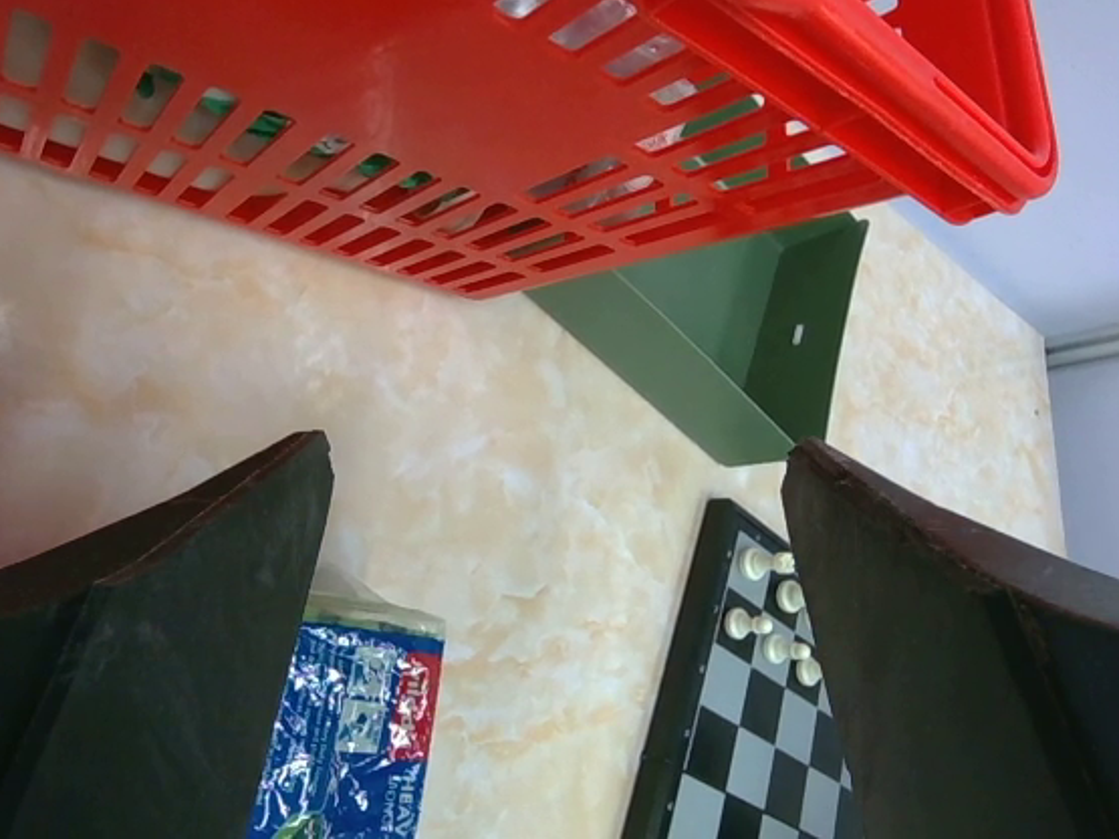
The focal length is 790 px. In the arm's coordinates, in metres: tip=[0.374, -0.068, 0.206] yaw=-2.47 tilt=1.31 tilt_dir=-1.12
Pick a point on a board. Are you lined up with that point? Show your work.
Board: pixel (744, 759)
Where the gripper would land if lowered straight down: (228, 547)
Error right in the image ≈ 0.272 m
Error up in the image ≈ -0.088 m
Image right, in the arm's axes = (cos(yaw), sin(yaw)) = (cos(-2.47), sin(-2.47)) = (-0.783, -0.622)
Image up, in the arm's axes = (-sin(yaw), cos(yaw)) = (0.622, -0.783)
Move = error right * image right + error up * image up = 0.272 * (-0.783, -0.622) + (-0.088) * (0.622, -0.783) = (-0.268, -0.100) m
Goal = tip + move = (0.374, -0.068) + (-0.268, -0.100) = (0.106, -0.168) m
Distance to move = sqrt((-0.268)^2 + (-0.100)^2) = 0.286 m
Lined up (within 0.02 m)? 0.286 >= 0.02, so no
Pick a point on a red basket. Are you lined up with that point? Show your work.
Red basket: pixel (444, 148)
Where the gripper would land if lowered straight down: (228, 547)
Error right in the image ≈ 0.004 m
Error up in the image ≈ 0.102 m
Image right, in the arm's axes = (cos(yaw), sin(yaw)) = (cos(-2.47), sin(-2.47)) = (-0.783, -0.622)
Image up, in the arm's axes = (-sin(yaw), cos(yaw)) = (0.622, -0.783)
Move = error right * image right + error up * image up = 0.004 * (-0.783, -0.622) + 0.102 * (0.622, -0.783) = (0.060, -0.082) m
Goal = tip + move = (0.374, -0.068) + (0.060, -0.082) = (0.434, -0.150) m
Distance to move = sqrt(0.060^2 + (-0.082)^2) = 0.102 m
Lined up (within 0.02 m)? 0.102 >= 0.02, so no
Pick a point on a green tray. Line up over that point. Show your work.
Green tray: pixel (722, 333)
Where the gripper would land if lowered straight down: (228, 547)
Error right in the image ≈ 0.281 m
Error up in the image ≈ 0.153 m
Image right, in the arm's axes = (cos(yaw), sin(yaw)) = (cos(-2.47), sin(-2.47)) = (-0.783, -0.622)
Image up, in the arm's axes = (-sin(yaw), cos(yaw)) = (0.622, -0.783)
Move = error right * image right + error up * image up = 0.281 * (-0.783, -0.622) + 0.153 * (0.622, -0.783) = (-0.125, -0.295) m
Goal = tip + move = (0.374, -0.068) + (-0.125, -0.295) = (0.249, -0.363) m
Distance to move = sqrt((-0.125)^2 + (-0.295)^2) = 0.320 m
Lined up before the move (within 0.02 m)? 0.320 >= 0.02, so no
